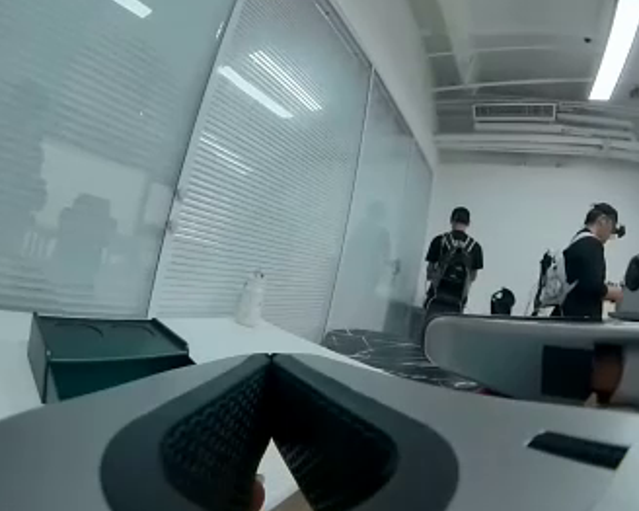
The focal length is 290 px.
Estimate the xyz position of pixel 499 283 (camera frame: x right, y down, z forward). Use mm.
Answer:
(2137, 379, 3322)

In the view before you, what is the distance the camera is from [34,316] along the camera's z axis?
0.360 metres

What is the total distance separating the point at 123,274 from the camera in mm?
691

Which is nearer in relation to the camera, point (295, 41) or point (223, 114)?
point (223, 114)

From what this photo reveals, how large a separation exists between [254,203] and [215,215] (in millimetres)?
187

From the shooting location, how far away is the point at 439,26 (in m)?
2.404

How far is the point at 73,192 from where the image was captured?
53.6 centimetres

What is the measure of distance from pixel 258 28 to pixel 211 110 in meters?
0.423

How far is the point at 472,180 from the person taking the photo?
3.534 metres

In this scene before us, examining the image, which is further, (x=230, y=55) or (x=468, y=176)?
(x=468, y=176)

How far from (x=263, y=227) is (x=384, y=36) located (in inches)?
72.02

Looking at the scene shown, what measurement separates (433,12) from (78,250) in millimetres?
3382

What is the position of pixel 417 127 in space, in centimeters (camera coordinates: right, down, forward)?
(100.6, -123.7, 271.2)

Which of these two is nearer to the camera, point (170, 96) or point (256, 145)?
point (170, 96)

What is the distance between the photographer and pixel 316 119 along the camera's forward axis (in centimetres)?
129.8

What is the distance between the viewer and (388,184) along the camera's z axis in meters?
2.198

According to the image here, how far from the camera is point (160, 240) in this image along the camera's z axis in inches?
30.19
